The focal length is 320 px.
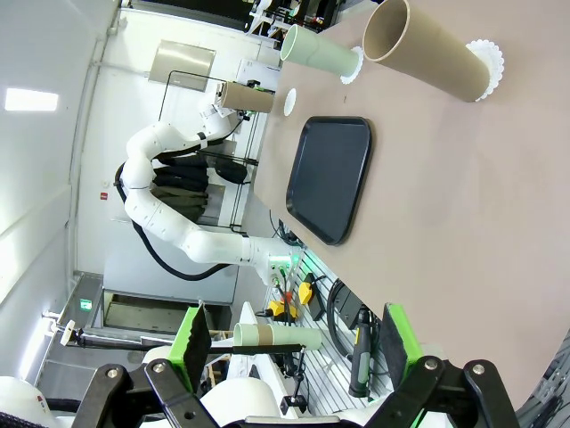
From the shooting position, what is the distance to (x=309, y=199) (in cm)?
79.5

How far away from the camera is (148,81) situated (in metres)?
3.81

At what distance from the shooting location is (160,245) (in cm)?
421.1

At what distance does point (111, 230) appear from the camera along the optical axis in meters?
3.95

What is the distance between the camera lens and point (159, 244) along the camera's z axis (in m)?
4.21

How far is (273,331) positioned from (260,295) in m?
2.81

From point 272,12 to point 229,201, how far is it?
2.70 m

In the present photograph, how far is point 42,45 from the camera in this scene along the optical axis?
204.0 centimetres

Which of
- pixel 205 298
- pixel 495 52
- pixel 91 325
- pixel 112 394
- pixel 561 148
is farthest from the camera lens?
pixel 205 298

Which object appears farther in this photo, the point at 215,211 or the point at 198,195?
the point at 215,211

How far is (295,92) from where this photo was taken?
3.285 ft

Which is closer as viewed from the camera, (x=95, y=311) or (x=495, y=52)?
(x=495, y=52)

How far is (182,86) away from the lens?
155.80 inches

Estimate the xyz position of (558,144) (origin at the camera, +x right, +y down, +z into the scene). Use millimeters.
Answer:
(286, -84, 244)

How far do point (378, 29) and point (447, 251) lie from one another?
0.29 m

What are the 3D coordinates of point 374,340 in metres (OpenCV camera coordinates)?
(0.200, 0.262, 0.685)

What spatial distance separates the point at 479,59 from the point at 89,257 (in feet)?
16.85

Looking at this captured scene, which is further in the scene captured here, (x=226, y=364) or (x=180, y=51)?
(x=180, y=51)

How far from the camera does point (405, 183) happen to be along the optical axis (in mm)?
480

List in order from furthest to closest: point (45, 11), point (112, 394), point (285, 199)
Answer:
point (45, 11)
point (285, 199)
point (112, 394)

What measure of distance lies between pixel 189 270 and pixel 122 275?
98.3 centimetres

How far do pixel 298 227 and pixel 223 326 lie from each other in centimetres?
455.8

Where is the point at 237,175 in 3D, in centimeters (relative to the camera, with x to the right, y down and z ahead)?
(-65.5, -66.0, 427.5)
